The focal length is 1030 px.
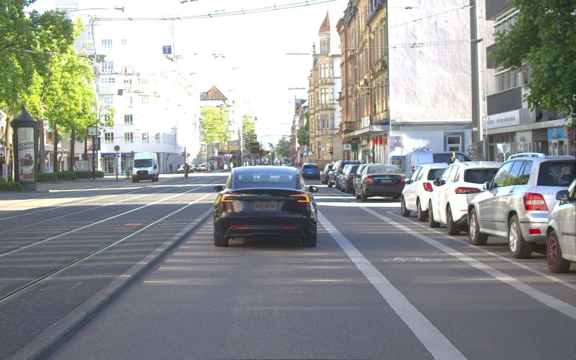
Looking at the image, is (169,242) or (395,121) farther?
(395,121)

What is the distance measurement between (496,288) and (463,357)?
442 cm

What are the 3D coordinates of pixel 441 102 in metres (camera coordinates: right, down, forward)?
(10.75, -5.08, 70.95)

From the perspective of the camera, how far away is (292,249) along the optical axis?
1774cm

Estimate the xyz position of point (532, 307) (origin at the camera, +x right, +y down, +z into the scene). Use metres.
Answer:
(2.62, 1.39, 10.95)

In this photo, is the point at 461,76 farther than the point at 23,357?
Yes

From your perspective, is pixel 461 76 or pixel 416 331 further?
pixel 461 76

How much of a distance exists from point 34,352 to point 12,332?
3.57 ft

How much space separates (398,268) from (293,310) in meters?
4.09

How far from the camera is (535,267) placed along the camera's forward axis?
14787 mm

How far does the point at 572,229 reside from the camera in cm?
1362

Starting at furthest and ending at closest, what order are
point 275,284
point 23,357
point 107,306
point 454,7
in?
point 454,7, point 275,284, point 107,306, point 23,357

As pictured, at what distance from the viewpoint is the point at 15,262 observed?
15.6m

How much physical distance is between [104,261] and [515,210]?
658 centimetres

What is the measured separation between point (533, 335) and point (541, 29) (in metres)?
20.6

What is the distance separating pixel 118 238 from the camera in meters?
19.4

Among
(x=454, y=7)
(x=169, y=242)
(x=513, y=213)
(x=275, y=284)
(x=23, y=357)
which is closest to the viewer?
(x=23, y=357)

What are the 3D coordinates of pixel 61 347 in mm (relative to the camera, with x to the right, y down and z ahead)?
(-1850, 1402, 8467)

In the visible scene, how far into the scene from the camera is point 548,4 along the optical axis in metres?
27.2

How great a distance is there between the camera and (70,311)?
34.1 ft

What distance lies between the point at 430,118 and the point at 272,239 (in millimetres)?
54737

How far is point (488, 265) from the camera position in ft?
49.3

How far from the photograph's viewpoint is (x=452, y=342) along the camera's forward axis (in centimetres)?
892
